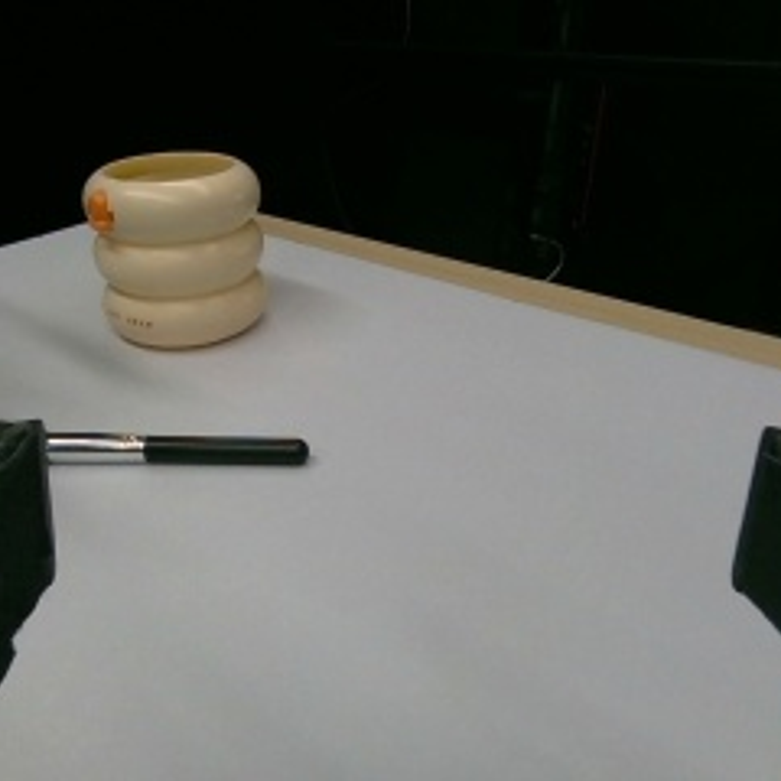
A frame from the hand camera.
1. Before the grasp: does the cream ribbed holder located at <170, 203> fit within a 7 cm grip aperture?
no
